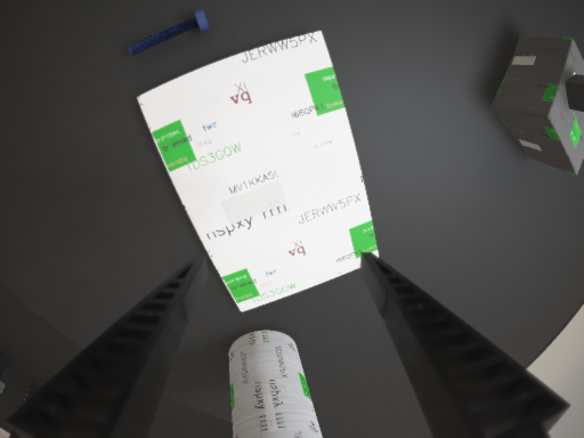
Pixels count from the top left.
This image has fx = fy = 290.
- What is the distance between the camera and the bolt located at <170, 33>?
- around 13.9 centimetres
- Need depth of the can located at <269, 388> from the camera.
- around 18.8 centimetres
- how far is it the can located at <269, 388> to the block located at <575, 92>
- around 33.1 centimetres
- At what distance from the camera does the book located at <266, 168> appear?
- around 18.5 centimetres
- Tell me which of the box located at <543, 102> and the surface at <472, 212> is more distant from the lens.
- the surface at <472, 212>
